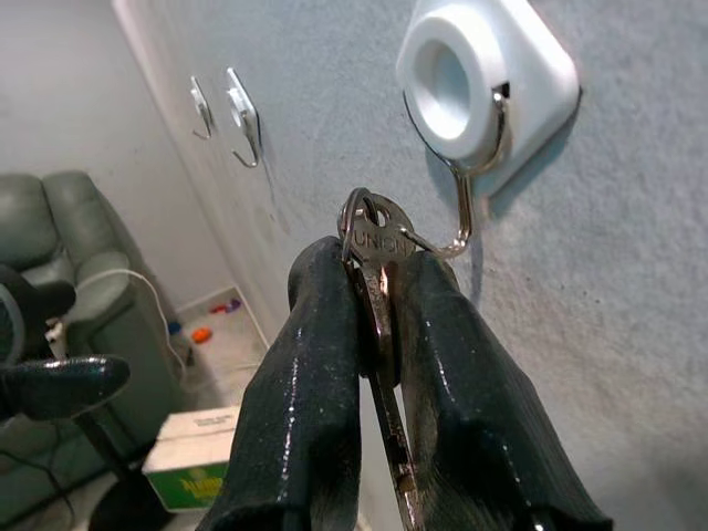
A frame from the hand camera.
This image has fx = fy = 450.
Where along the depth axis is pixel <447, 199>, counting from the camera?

Pixel <447, 199> sits 131 mm from the camera.

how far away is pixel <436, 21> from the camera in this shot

By my estimate, pixel <436, 21> is 92 mm from the camera.

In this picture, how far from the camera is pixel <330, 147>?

The camera sees pixel <330, 147> at a depth of 203 mm.

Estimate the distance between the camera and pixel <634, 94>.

From the lens, pixel <634, 94> is about 71 mm away.

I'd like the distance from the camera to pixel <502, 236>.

Pixel <502, 236> sits 116 mm from the camera.

